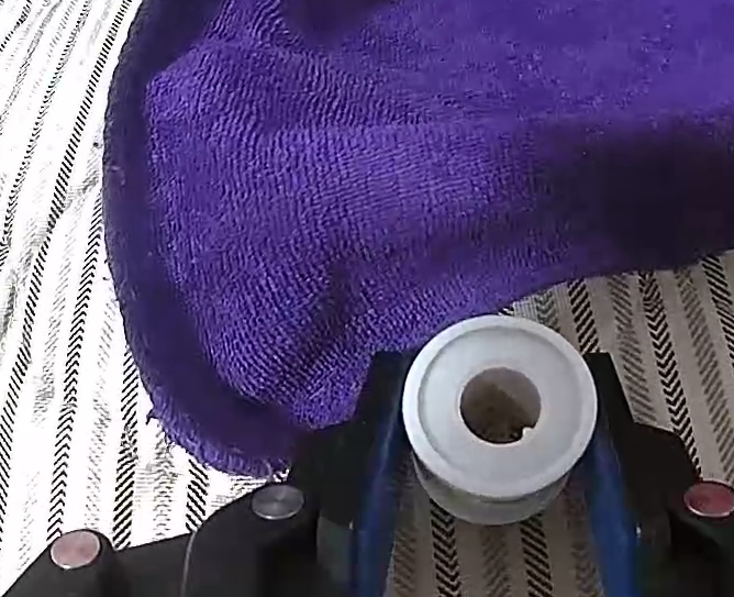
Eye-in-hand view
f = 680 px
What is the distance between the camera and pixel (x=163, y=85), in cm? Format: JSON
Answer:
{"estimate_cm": 12.1}
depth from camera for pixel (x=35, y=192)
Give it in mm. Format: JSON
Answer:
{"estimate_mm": 167}
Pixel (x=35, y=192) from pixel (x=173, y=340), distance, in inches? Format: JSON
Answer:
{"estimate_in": 3.4}
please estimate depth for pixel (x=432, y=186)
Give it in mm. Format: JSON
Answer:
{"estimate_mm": 108}
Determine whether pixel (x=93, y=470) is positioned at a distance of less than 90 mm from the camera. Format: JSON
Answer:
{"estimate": false}
